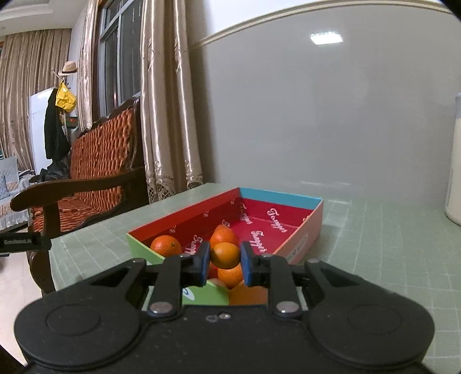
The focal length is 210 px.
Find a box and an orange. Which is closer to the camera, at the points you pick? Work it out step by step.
Box: at (279, 223), depth ≈ 36.1 cm
Orange: at (224, 255), depth ≈ 12.4 cm
Comparison: 12.4 < 36.1
Answer: orange
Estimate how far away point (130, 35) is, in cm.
117.3
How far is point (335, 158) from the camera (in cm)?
48.5
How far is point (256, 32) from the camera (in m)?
0.513
